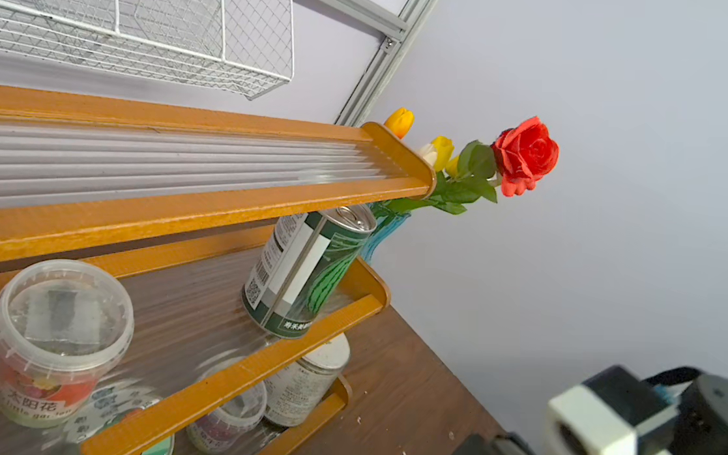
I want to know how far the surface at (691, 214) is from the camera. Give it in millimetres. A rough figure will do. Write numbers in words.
Seven hundred twenty-two millimetres.

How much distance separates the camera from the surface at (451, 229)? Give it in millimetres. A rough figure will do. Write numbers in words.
Eight hundred seventy-seven millimetres.

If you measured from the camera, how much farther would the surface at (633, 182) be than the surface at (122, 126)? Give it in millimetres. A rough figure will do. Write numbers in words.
Five hundred fifteen millimetres.

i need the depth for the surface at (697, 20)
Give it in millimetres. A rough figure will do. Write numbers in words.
Six hundred ninety-seven millimetres.

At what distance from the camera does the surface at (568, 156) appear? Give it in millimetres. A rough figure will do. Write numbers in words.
Seven hundred eighty-three millimetres.

